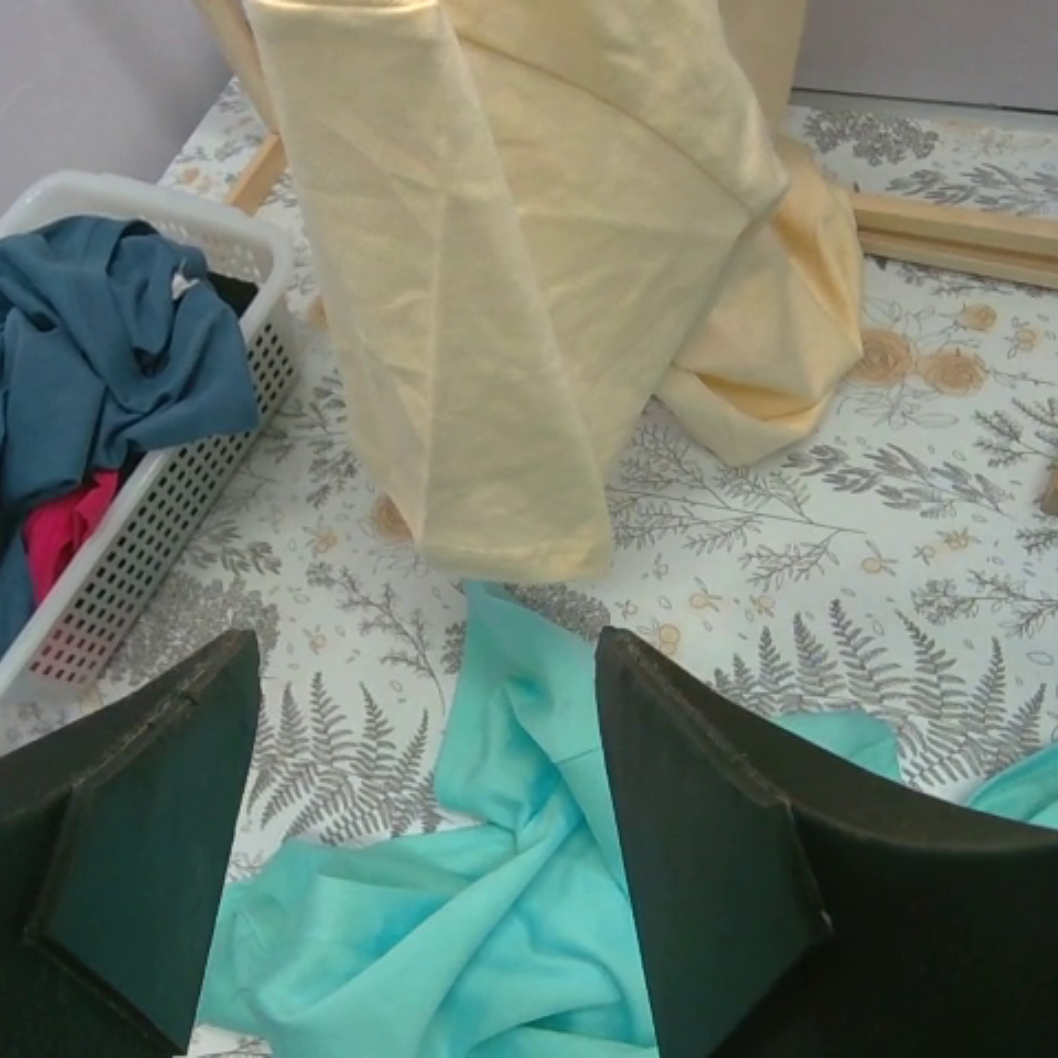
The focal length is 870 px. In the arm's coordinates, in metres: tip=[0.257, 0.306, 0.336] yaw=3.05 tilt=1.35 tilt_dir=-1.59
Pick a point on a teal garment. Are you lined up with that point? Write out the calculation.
Teal garment: pixel (481, 942)
Spot straight below the gripper: (640, 861)
Error right in the image ≈ -0.066 m
Error up in the image ≈ -0.036 m
Image right, in the arm's axes = (cos(yaw), sin(yaw)) = (cos(3.05), sin(3.05)) = (-0.996, 0.091)
Image up, in the arm's axes = (-sin(yaw), cos(yaw)) = (-0.091, -0.996)
Move = error right * image right + error up * image up = -0.066 * (-0.996, 0.091) + (-0.036) * (-0.091, -0.996) = (0.069, 0.030) m
Target = tip + move = (0.257, 0.306) + (0.069, 0.030) = (0.326, 0.336) m
Distance to move = sqrt(0.069^2 + 0.030^2) = 0.075 m
Lined up (within 0.02 m)? 0.075 >= 0.02, so no
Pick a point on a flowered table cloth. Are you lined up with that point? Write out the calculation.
Flowered table cloth: pixel (882, 571)
Spot straight below the gripper: (640, 861)
Error right in the image ≈ 0.136 m
Error up in the image ≈ 0.134 m
Image right, in the arm's axes = (cos(yaw), sin(yaw)) = (cos(3.05), sin(3.05)) = (-0.996, 0.091)
Image up, in the arm's axes = (-sin(yaw), cos(yaw)) = (-0.091, -0.996)
Move = error right * image right + error up * image up = 0.136 * (-0.996, 0.091) + 0.134 * (-0.091, -0.996) = (-0.148, -0.121) m
Target = tip + move = (0.257, 0.306) + (-0.148, -0.121) = (0.109, 0.185) m
Distance to move = sqrt((-0.148)^2 + (-0.121)^2) = 0.191 m
Lined up (within 0.02 m)? 0.191 >= 0.02, so no
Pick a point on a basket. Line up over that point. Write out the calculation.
Basket: pixel (89, 611)
Spot straight below the gripper: (640, 861)
Error right in the image ≈ -0.292 m
Error up in the image ≈ 0.139 m
Image right, in the arm's axes = (cos(yaw), sin(yaw)) = (cos(3.05), sin(3.05)) = (-0.996, 0.091)
Image up, in the arm's axes = (-sin(yaw), cos(yaw)) = (-0.091, -0.996)
Move = error right * image right + error up * image up = -0.292 * (-0.996, 0.091) + 0.139 * (-0.091, -0.996) = (0.278, -0.165) m
Target = tip + move = (0.257, 0.306) + (0.278, -0.165) = (0.535, 0.141) m
Distance to move = sqrt(0.278^2 + (-0.165)^2) = 0.323 m
Lined up before moving (within 0.02 m)? 0.323 >= 0.02, so no
